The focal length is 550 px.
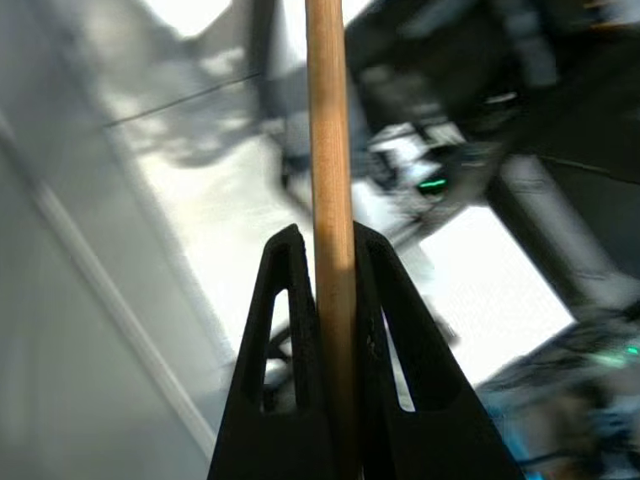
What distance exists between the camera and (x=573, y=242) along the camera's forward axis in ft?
1.373

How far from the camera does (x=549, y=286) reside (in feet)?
1.422

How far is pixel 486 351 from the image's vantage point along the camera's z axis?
450 millimetres

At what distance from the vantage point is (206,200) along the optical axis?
0.963 meters

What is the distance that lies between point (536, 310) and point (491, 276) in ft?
0.154

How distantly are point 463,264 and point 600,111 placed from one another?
0.139 metres

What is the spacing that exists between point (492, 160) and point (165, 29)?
0.572 metres

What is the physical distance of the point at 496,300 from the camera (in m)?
0.438

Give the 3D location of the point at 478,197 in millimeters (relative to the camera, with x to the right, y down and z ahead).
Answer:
(117, -31, 418)

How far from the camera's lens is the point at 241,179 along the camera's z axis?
961 millimetres

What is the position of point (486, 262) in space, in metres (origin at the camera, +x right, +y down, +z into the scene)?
(0.127, 0.018, 0.430)

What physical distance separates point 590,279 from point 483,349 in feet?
0.317

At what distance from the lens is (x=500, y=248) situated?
1.401 feet

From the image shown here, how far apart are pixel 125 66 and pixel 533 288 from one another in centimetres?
66.1

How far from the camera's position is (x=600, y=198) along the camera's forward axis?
14.06 inches

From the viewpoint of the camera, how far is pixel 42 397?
33.8cm

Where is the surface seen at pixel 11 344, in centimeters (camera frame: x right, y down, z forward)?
(-19.5, 6.6, 32.8)

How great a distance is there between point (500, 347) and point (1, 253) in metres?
0.385
